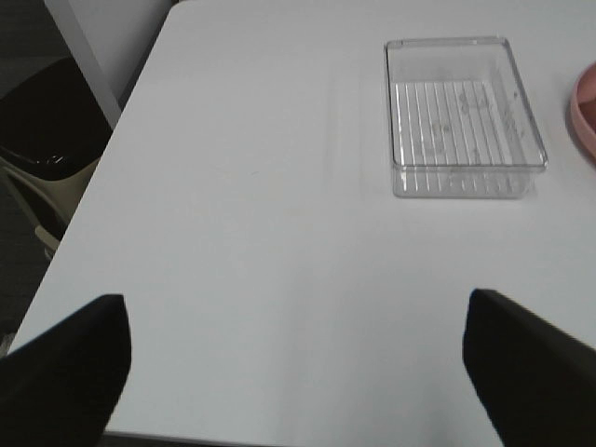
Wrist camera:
(1) Of the spot at pixel column 232, row 174 and the spot at pixel column 321, row 55, which lies nearer to the camera? Answer in a sentence.
Solution: It's the spot at pixel column 232, row 174.
(2) Compute the depth of the spot at pixel column 72, row 320 in camera coordinates. Tell me briefly.
Solution: Depth: 100 mm.
(3) Estimate the distance from the camera to the spot at pixel column 559, row 51. Answer in a sentence.
Solution: I'd say 570 mm.
(4) Relative to the camera, is the spot at pixel column 473, row 90 farther off than the spot at pixel column 20, row 226?
Solution: no
